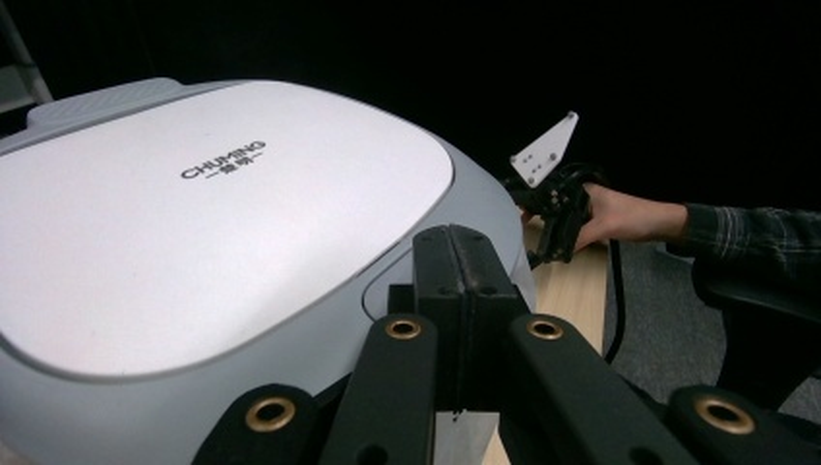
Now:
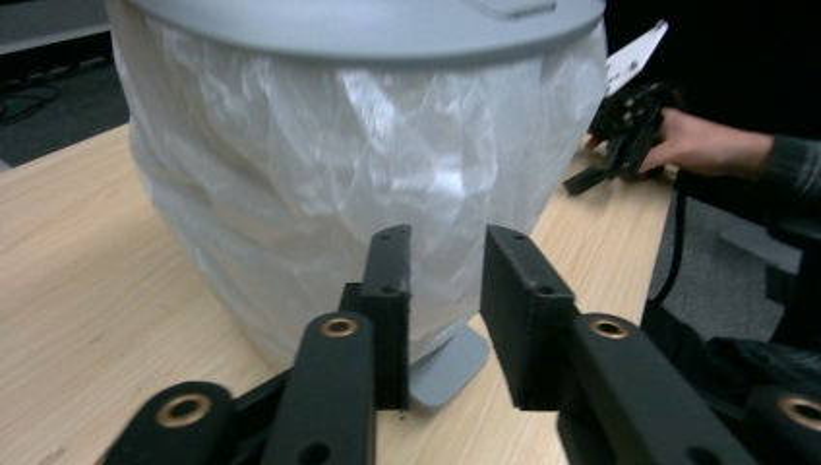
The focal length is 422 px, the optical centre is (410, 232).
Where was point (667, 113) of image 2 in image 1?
[590, 189]
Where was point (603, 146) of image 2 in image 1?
[537, 218]
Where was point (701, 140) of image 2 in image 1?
[625, 215]
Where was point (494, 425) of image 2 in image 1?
out of view
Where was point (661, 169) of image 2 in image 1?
[593, 243]
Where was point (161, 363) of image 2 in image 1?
out of view
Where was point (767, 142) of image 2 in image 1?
[683, 212]
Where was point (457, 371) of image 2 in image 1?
out of view
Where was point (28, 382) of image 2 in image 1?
out of view
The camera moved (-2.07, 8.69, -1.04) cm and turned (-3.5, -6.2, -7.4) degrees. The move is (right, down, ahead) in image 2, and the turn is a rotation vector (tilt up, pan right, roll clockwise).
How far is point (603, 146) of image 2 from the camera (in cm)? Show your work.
In image 1: (537, 218)
Lens distortion: small
Without the rotation = (537, 218) rotated by (3.5, 6.2, 7.4) degrees = (592, 211)
Disparity in y = 211 - 146 = 65 px
Pixels from centre = 211 - 232 = -21 px
Depth = (focal length * move down - pixels from centre * move ahead) / disparity = (422 * 8.69 - (-21) * (-1.04)) / 65 = (3667.18 - 21.84) / 65 = 3645.34 / 65 = 56.1 cm
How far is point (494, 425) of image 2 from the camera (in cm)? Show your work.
In image 1: out of view, so can't triangulate
Depth ≈ 28.5 cm
